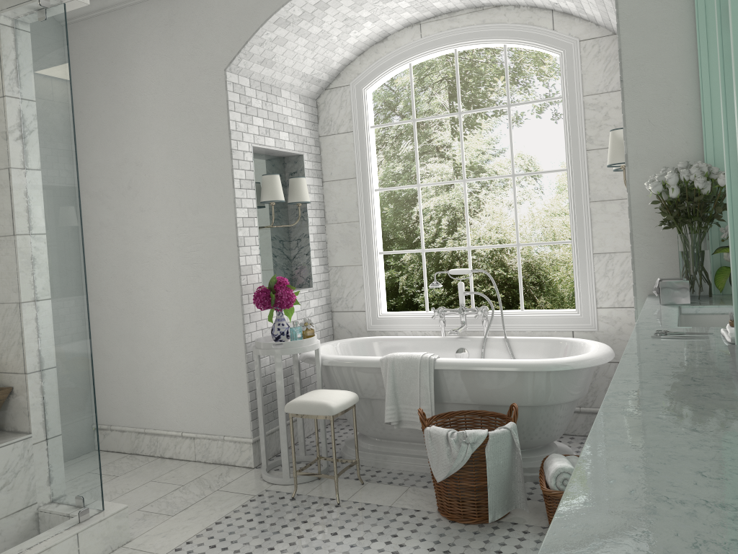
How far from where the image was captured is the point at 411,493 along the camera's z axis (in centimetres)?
380

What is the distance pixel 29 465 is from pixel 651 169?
3349 mm

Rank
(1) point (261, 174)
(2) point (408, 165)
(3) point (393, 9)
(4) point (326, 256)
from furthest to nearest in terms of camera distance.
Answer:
(2) point (408, 165) → (4) point (326, 256) → (1) point (261, 174) → (3) point (393, 9)

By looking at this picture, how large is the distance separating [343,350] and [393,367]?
991 millimetres

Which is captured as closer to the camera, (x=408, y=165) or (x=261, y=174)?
(x=261, y=174)

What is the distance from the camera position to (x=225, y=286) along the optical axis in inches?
175

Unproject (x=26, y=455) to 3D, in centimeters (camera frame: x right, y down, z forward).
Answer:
(-161, 96, 299)

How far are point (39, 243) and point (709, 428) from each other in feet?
9.80

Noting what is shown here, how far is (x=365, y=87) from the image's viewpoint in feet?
17.2

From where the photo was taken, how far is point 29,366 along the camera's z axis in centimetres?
303

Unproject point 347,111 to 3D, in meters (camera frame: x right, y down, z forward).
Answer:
(-0.18, -1.16, 5.33)

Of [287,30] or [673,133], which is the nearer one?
[673,133]

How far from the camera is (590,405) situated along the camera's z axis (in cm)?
457

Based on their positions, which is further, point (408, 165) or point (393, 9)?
point (408, 165)

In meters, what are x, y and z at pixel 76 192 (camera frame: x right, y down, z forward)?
(-1.52, -0.30, 3.32)

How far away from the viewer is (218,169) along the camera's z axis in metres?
4.43

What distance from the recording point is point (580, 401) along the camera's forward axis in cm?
461

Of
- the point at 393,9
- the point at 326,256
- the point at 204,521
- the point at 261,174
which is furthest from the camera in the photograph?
the point at 326,256

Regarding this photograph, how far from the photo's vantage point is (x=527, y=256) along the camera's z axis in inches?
386

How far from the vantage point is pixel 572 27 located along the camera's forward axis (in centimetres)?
451

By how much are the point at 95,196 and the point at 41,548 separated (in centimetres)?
276

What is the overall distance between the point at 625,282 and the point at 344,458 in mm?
2304

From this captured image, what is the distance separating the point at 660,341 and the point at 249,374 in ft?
9.93
